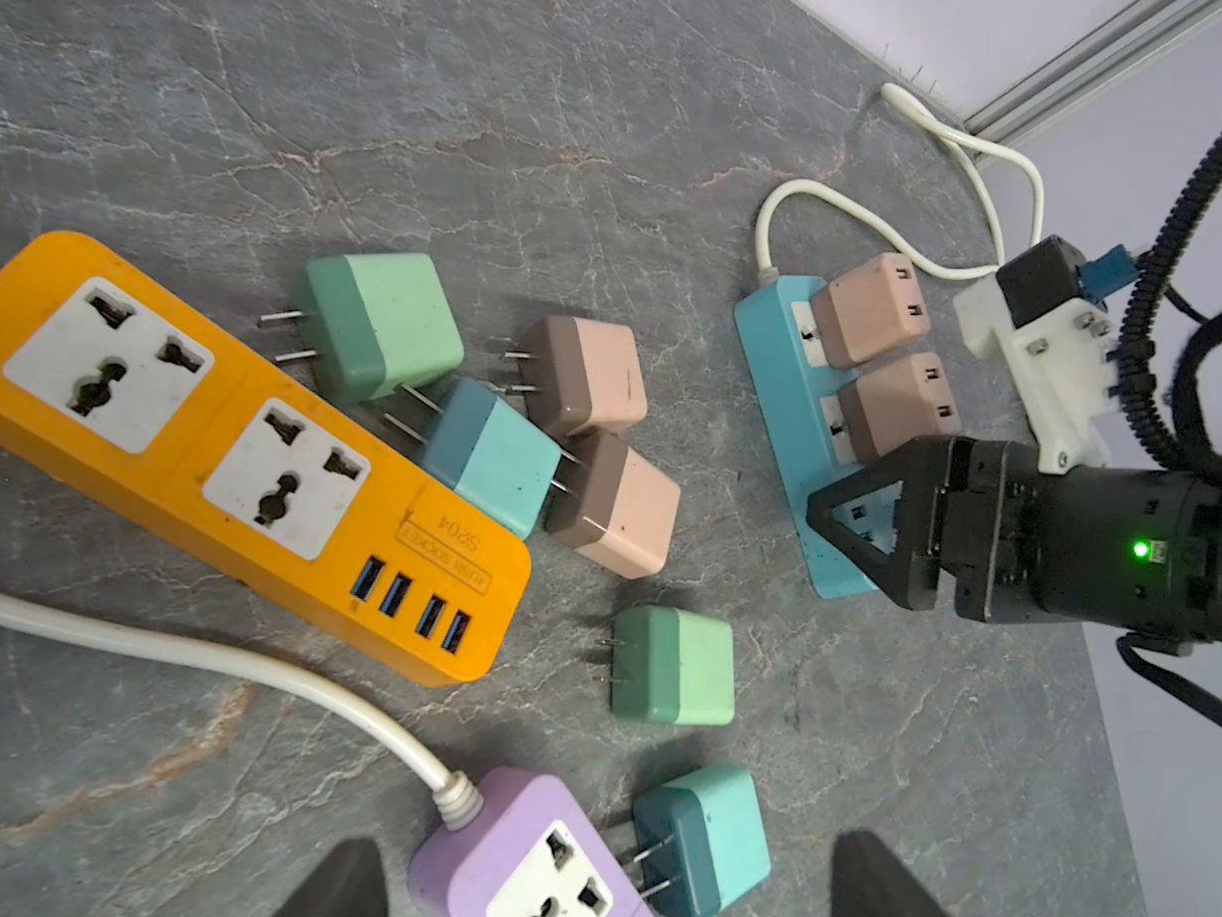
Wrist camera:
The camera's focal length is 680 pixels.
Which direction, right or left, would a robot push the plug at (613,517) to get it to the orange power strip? Left.
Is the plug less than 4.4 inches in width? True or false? True.
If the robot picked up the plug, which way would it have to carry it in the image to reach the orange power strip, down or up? Up.
